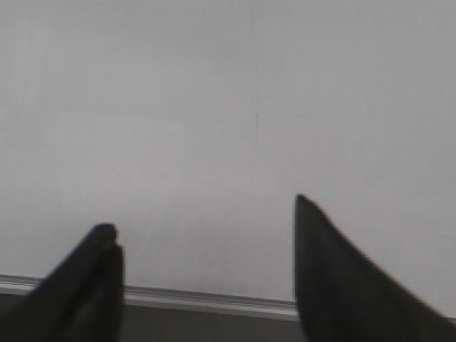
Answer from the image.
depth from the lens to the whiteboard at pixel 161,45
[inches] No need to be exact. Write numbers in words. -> twelve inches
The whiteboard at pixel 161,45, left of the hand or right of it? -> left
